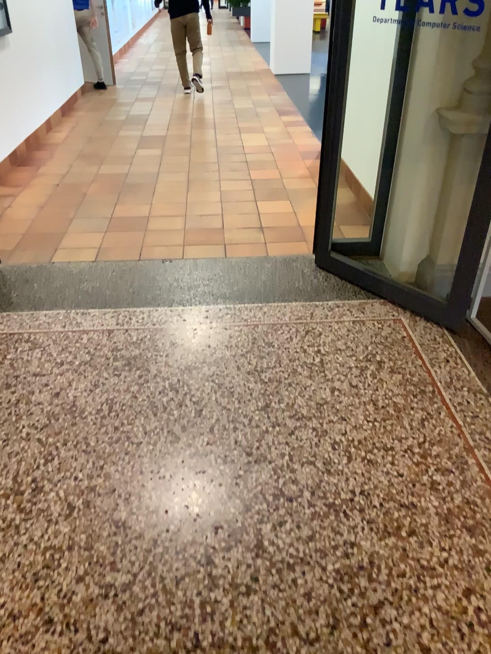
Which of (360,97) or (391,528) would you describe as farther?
(360,97)

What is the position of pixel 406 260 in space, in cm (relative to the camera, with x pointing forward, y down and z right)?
(284, -31, 85)

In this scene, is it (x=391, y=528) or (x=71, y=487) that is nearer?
(x=391, y=528)

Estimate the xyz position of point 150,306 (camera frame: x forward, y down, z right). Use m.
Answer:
(2.71, -0.07, -0.47)

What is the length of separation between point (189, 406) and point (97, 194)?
99.0 inches

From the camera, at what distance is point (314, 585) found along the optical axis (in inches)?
58.1

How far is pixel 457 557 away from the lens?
1.55 meters

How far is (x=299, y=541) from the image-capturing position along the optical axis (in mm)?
1587

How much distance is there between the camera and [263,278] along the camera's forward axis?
9.66 feet

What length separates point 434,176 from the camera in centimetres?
257

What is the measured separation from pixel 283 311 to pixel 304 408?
0.70 meters

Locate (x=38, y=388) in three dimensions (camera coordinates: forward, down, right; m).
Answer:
(2.18, 0.27, -0.82)

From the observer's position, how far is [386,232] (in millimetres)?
2918

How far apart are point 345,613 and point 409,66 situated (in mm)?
2234

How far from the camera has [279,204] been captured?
12.8 ft

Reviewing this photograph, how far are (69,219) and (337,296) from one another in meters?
1.95

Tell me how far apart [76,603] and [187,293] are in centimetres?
164

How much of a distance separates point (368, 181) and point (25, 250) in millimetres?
2233

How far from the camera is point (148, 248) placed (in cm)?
328

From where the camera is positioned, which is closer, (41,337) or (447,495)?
(447,495)

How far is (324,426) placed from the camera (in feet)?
6.53

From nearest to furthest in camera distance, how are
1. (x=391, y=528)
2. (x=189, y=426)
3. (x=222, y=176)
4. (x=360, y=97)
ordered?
(x=391, y=528), (x=189, y=426), (x=360, y=97), (x=222, y=176)

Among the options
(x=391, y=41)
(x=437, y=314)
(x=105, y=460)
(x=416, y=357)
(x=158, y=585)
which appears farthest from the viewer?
(x=391, y=41)
